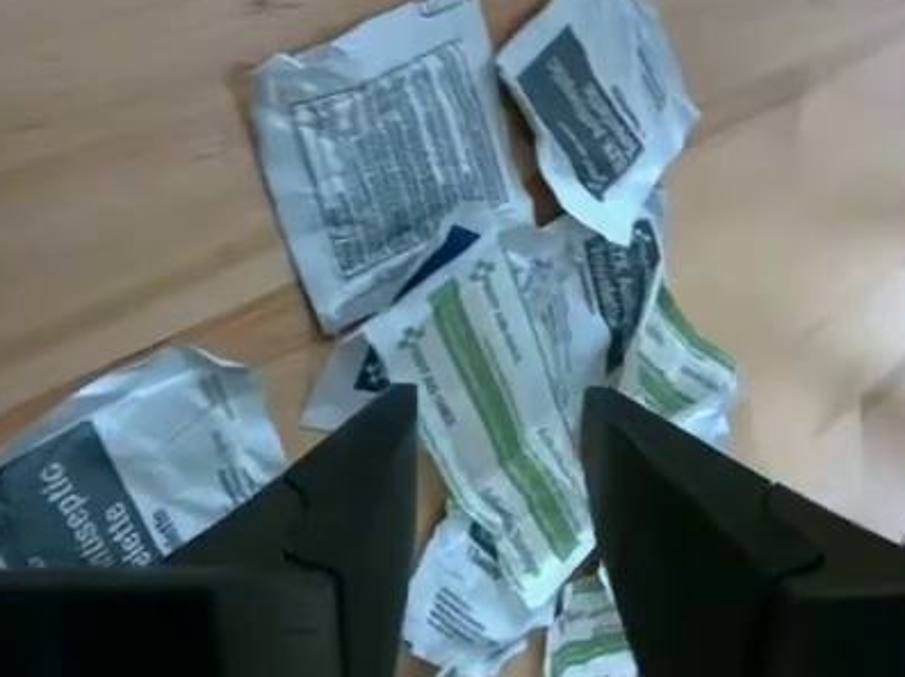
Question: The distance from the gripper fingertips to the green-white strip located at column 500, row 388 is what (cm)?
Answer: 5.0 centimeters

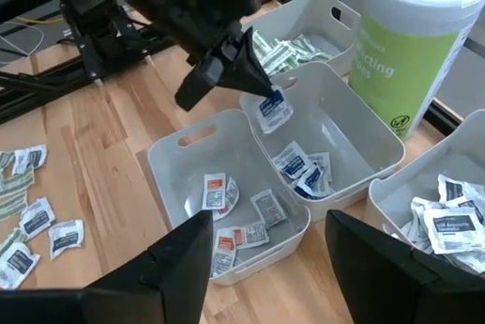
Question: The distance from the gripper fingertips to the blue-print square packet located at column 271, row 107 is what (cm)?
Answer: 28.9 centimeters

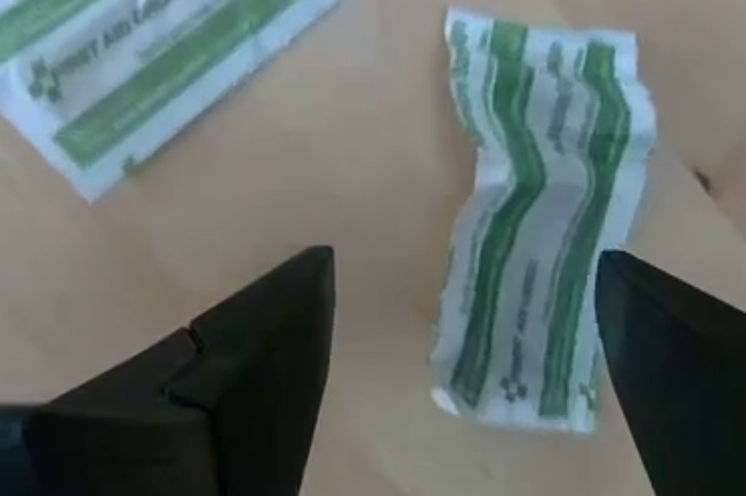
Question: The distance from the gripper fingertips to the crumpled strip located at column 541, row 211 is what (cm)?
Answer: 2.3 centimeters

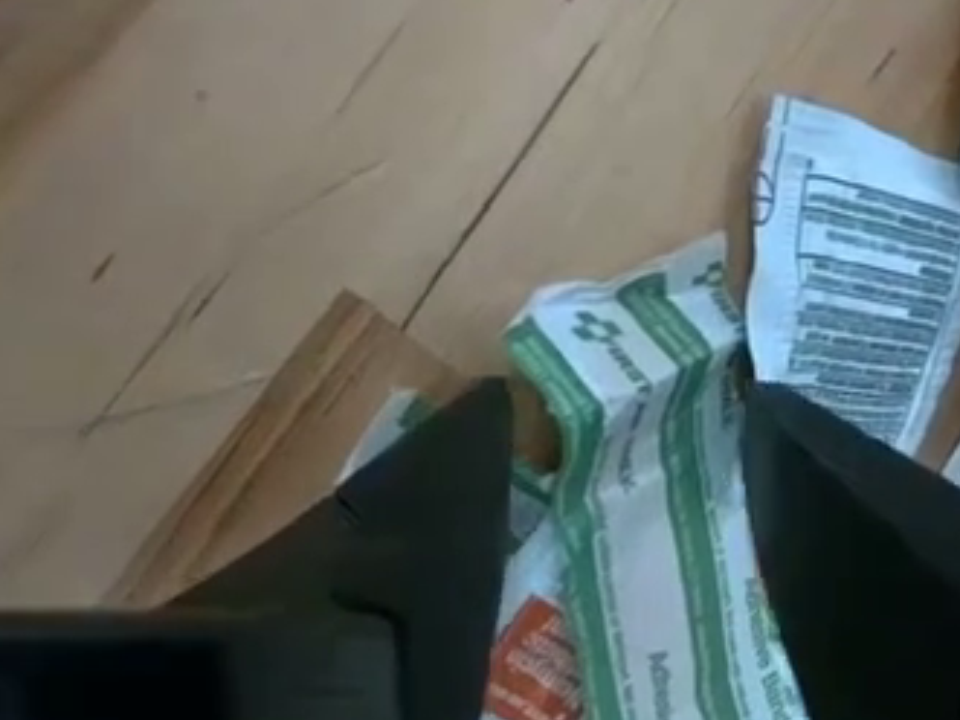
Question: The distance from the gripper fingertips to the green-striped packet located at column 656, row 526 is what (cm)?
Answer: 2.0 centimeters

